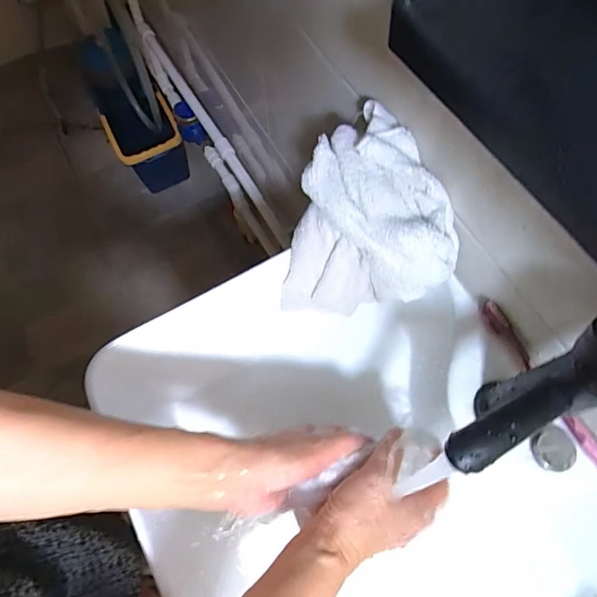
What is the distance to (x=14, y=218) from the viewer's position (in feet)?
5.272

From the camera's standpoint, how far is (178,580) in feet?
1.286

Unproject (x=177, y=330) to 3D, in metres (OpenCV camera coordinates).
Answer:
(-0.126, 0.033, 0.479)

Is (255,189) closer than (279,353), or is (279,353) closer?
(279,353)

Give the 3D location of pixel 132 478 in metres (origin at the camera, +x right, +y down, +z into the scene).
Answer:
(-0.117, 0.126, 0.325)

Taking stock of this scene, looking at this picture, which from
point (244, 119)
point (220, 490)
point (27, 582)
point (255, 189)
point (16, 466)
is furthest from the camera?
point (244, 119)

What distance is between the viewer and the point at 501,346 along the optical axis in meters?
0.436

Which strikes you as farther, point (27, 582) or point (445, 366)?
point (27, 582)

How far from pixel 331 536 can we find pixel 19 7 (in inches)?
71.88

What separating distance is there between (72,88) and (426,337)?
5.192 ft

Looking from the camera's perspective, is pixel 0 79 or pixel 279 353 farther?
pixel 0 79

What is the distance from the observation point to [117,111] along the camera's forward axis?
1534mm

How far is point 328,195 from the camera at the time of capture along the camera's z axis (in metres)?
0.431

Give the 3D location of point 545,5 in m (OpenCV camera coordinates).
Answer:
(0.122, -0.145, 0.229)

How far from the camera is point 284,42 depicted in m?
1.245

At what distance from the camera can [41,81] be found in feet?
5.230

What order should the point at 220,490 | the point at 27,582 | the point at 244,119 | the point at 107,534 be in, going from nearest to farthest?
the point at 220,490 < the point at 27,582 < the point at 107,534 < the point at 244,119

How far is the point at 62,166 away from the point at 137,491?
62.31 inches

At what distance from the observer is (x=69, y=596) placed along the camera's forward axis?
2.171 feet

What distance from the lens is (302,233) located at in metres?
0.482

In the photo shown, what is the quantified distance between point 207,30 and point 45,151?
0.732 metres

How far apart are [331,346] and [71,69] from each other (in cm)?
152.6

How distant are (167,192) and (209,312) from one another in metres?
1.192
